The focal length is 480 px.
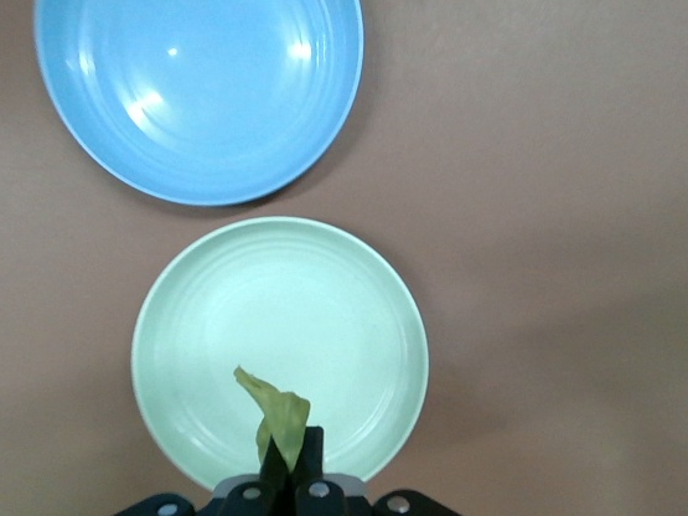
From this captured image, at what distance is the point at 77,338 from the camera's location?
329 mm

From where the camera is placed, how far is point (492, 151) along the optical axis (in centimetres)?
33.1

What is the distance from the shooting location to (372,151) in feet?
1.069

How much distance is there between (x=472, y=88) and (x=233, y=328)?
9.01 inches

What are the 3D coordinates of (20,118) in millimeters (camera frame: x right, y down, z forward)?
(-212, -92, 308)

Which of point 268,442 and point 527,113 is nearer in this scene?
point 268,442

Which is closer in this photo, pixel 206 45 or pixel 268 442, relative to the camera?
pixel 268 442

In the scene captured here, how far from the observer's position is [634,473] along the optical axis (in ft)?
1.180

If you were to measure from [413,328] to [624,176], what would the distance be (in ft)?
0.593

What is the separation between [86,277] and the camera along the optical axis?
32.4cm

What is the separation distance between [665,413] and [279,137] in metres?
0.343

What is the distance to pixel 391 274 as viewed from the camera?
1.017ft

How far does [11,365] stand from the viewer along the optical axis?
32.9 cm

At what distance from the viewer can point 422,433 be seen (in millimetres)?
347

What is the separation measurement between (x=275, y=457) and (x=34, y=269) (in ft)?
0.900

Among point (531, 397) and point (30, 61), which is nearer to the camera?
point (30, 61)

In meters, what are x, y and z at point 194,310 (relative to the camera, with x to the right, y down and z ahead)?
(-0.102, 0.036, 0.323)

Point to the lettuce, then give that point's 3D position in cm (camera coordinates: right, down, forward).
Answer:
(279,419), at (-1.9, 4.8, 14.1)
